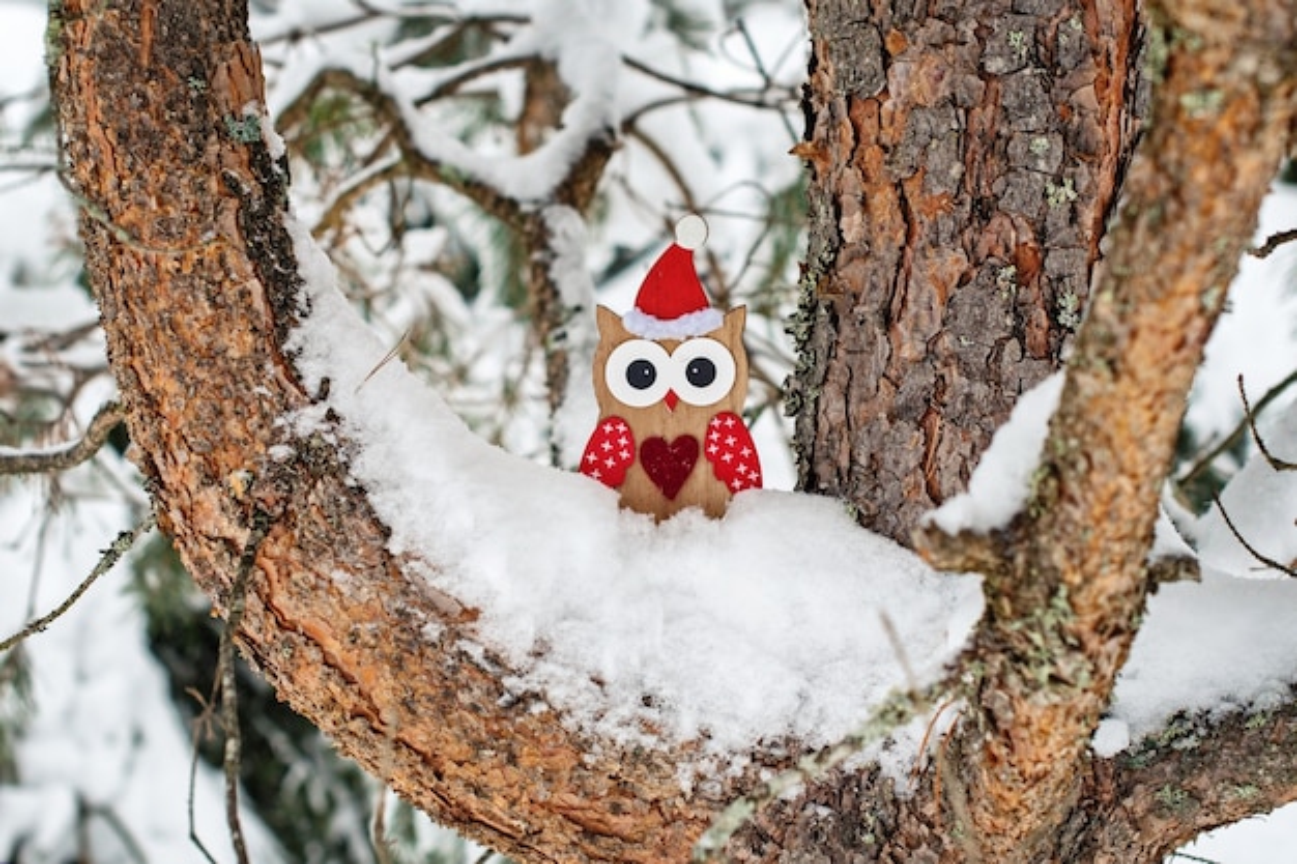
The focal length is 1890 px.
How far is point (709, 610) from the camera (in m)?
0.72
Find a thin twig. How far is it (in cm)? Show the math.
Pixel: (815, 767)
Edges: (693, 854), (945, 682)
Span in the image = √((945 - 693)² + (854 - 682)²) = 305 px
Physical span ≈ 9.6 cm
Depth = focal length · physical span / span in the image = 1890 · 9.6 / 305 = 59.5 cm
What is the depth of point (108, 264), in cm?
70.9
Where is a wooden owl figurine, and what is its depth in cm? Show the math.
Pixel: (672, 394)
Edges: (672, 514), (680, 220)
Span in the image = √((680 - 672)² + (514 - 220)²) = 294 px
Physical span ≈ 12.0 cm
Depth = focal length · physical span / span in the image = 1890 · 12.0 / 294 = 77.1 cm
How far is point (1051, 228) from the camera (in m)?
0.74
